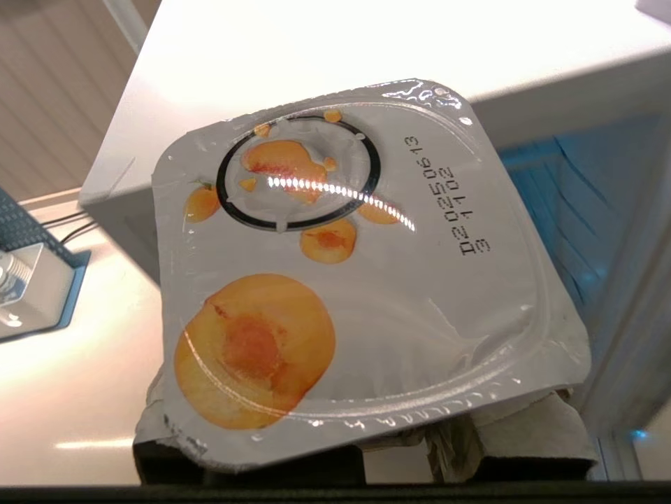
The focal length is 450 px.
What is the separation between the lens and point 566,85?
227mm

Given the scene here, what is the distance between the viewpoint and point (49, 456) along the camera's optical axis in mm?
696

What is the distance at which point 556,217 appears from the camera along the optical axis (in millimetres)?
432

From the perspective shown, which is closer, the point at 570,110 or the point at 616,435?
the point at 570,110

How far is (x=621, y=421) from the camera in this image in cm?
43.5

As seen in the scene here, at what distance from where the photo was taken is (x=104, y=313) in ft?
2.82

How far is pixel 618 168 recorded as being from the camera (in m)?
0.30

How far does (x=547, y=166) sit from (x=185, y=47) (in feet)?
1.10

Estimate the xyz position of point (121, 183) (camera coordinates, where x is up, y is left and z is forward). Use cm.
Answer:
(4.2, 13.3, 27.1)

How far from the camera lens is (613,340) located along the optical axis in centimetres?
37.9

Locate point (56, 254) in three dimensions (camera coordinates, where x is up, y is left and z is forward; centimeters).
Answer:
(-0.5, 58.2, 89.3)

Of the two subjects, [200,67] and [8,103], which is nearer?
[200,67]

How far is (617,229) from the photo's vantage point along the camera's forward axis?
1.088 ft

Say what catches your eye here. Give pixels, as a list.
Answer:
- cup (365, 267)

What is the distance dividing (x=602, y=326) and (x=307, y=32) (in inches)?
13.18

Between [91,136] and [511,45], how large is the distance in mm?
995

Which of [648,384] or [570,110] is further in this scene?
[648,384]

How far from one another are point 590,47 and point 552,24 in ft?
0.10
